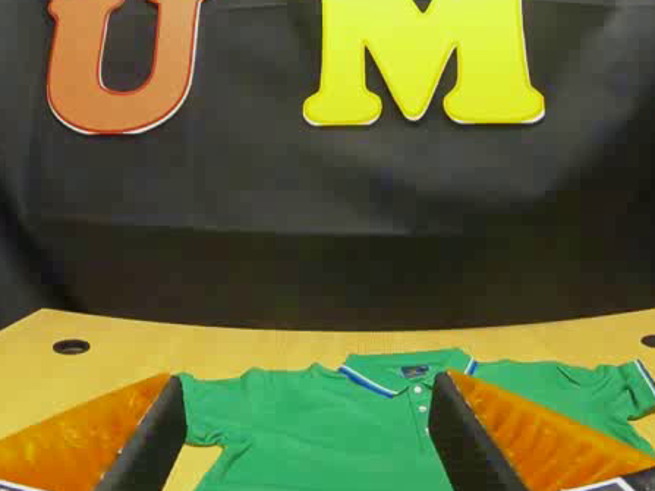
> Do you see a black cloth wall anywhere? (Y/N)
Y
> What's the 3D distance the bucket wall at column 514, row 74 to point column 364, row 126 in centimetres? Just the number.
Not in this picture
